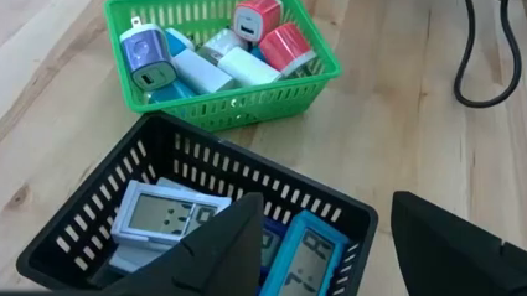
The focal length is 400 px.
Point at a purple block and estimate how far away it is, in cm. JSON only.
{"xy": [144, 52], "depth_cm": 26.5}
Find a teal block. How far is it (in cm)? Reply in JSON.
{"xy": [172, 86], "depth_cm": 29.0}
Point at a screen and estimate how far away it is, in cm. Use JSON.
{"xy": [309, 263], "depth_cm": 23.2}
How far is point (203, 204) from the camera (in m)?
0.241
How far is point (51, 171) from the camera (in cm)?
27.0
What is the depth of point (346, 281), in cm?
21.8
